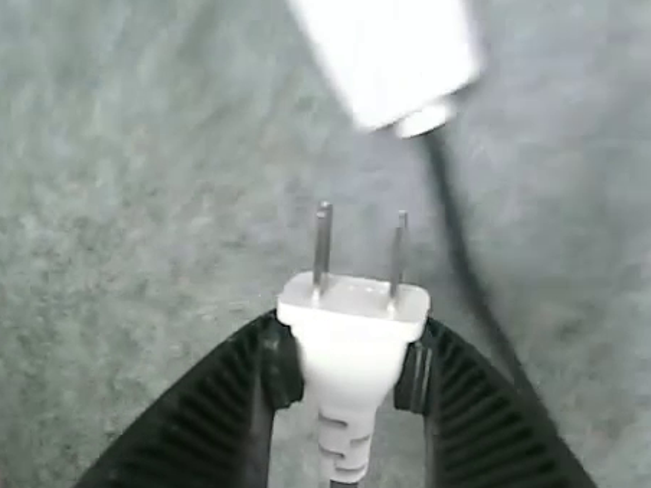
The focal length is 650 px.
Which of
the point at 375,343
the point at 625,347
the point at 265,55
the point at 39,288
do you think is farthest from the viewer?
the point at 625,347

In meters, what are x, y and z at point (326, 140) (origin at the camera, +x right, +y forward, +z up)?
(0.000, 0.161, 0.026)

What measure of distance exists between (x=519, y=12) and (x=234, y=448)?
11.7cm

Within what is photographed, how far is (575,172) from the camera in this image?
16.8cm

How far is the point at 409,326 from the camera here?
0.112 metres

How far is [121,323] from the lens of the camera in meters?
0.178

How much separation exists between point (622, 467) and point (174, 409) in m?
0.176

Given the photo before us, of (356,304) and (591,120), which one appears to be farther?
(591,120)

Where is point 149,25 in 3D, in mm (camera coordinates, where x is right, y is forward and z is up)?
(-39, 148, 49)

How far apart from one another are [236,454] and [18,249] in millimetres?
102

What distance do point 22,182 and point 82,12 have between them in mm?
43

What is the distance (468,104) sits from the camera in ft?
0.524

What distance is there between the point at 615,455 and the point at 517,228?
0.311 feet

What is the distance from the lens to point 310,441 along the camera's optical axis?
19.8cm

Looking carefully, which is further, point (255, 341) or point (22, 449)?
point (22, 449)

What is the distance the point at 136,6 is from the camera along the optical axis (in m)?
0.146

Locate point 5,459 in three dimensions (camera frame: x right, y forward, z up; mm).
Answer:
(-89, 193, -60)

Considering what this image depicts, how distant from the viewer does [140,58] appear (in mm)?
151

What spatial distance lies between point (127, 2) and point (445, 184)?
86mm

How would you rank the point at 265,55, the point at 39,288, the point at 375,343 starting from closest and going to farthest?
the point at 375,343
the point at 265,55
the point at 39,288

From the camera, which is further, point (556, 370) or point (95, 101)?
point (556, 370)

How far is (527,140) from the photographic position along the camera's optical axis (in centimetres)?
16.4

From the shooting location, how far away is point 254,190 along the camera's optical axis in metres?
0.165
